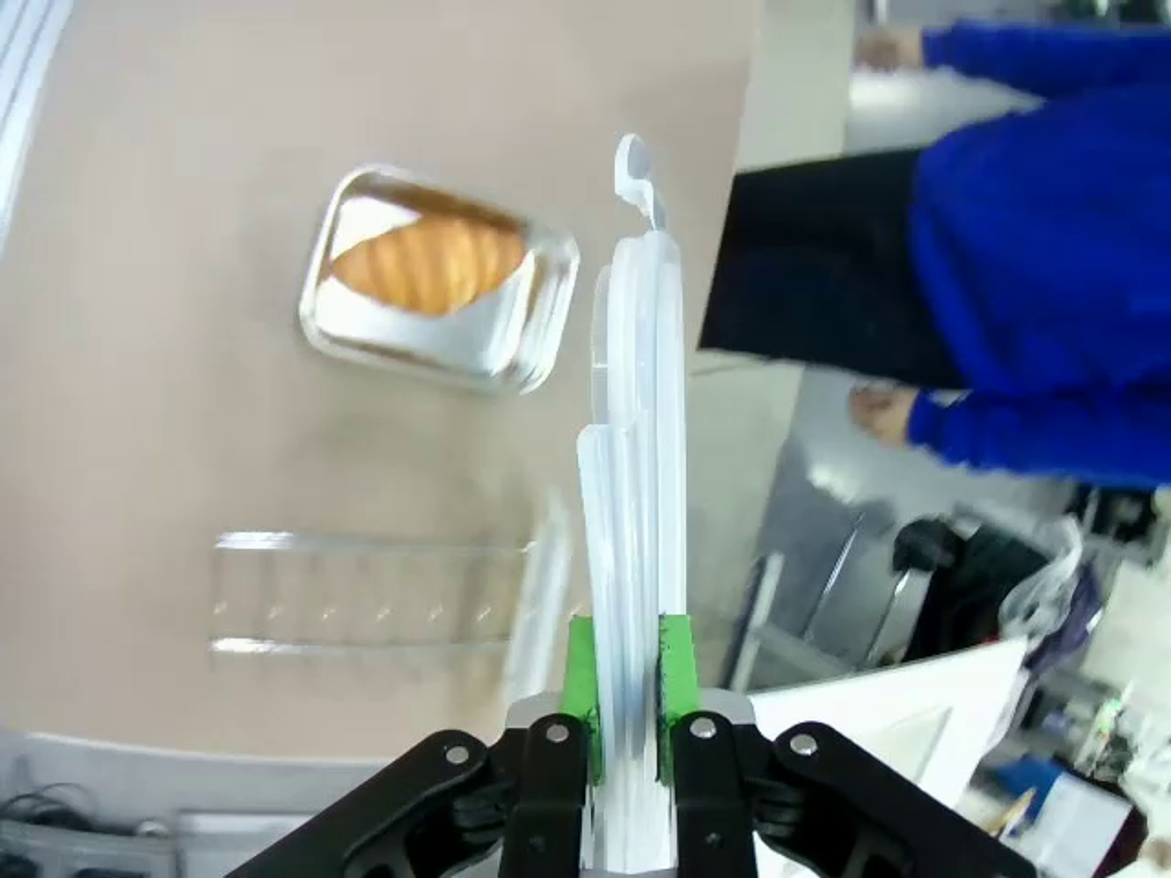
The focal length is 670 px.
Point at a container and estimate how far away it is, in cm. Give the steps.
Location: (498, 346)
Edge pixels: (415, 374), (463, 198)
Size in the image = sqrt((463 - 415)^2 + (374 - 198)^2) = 182 px
Actual size: about 13.7 cm
Depth = focal length * actual size / size in the image = 670 * 13.7 / 182 = 50.4 cm
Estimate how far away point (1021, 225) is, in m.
0.477
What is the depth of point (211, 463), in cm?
43.6
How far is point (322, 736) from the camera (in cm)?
50.0
